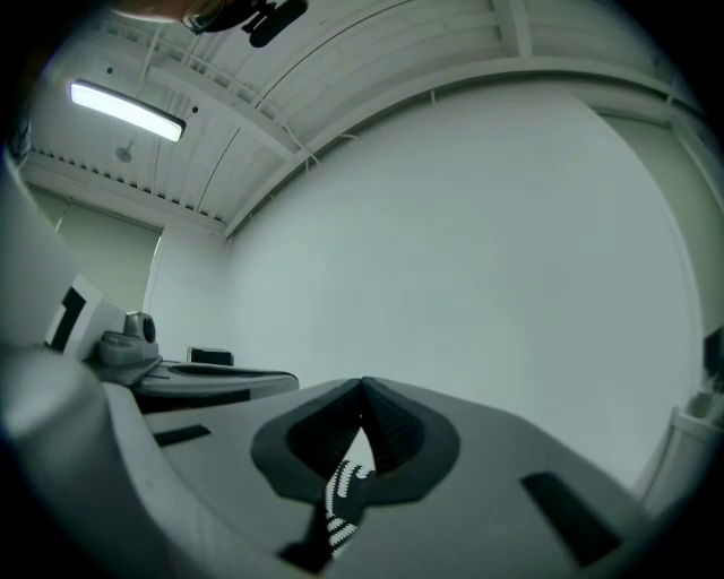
[request] Is the spot at (240, 262) less than 230 cm from the camera?
[reply] yes
[request] Is the spot at (253, 301) less than 50 cm from the camera?
[reply] no
[request] Is the spot at (241, 184) less than 280 cm from the camera?
[reply] yes
[request] Is the spot at (470, 291) less than 40 cm from the camera?
[reply] no
[request] Is the spot at (470, 200) less than 100 cm from the camera?
[reply] yes
[request] Is the spot at (465, 304) less than 100 cm from the camera?
[reply] yes
[request] how far apart the spot at (470, 200) and the spot at (240, 262)
(Unit: cm) Just the number.
[reply] 203.1
[request] i need the depth for the spot at (474, 269)
(Unit: cm) Just the number.
[reply] 50.8
